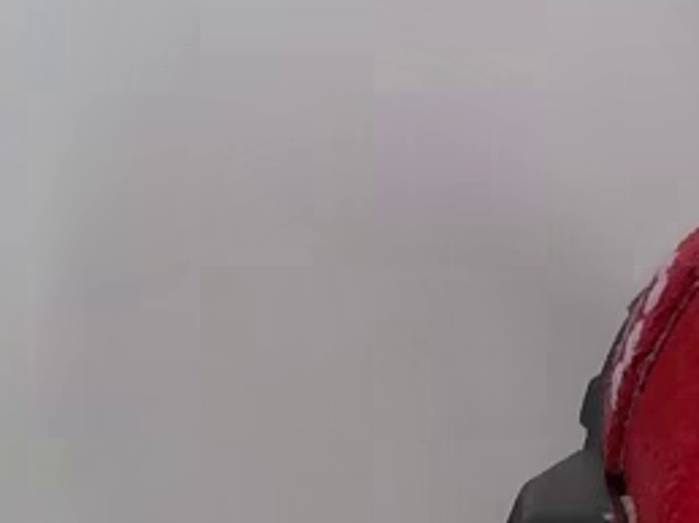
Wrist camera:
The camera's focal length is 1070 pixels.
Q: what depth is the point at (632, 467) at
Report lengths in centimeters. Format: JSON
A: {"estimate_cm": 7.3}
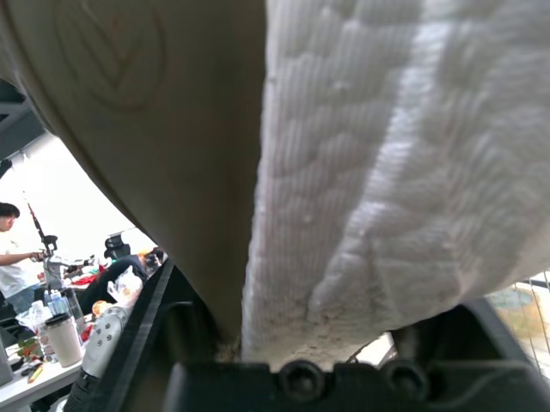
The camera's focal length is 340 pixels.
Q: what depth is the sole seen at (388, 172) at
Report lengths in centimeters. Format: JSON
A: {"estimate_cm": 6.3}
